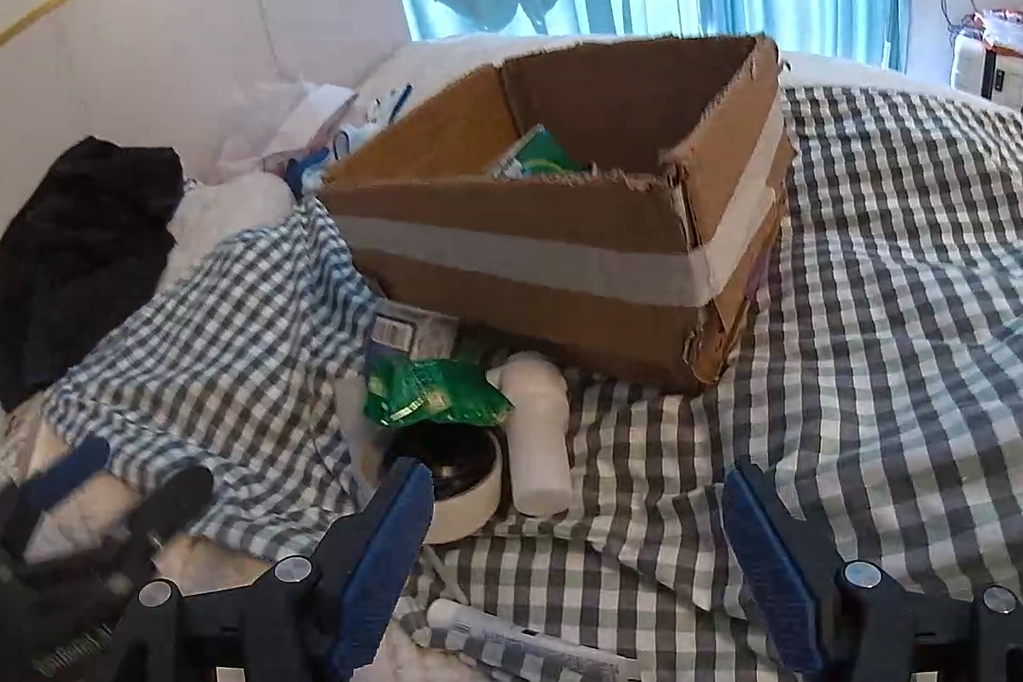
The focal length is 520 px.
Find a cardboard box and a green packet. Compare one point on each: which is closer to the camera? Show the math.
Cardboard box: at (623, 268), depth ~ 23.8 cm
Green packet: at (405, 392), depth ~ 27.8 cm
Comparison: 23.8 < 27.8
Answer: cardboard box
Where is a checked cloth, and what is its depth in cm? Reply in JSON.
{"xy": [986, 366], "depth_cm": 18.3}
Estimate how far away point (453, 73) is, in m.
0.726
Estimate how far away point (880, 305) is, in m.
0.273
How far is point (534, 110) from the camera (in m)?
0.461
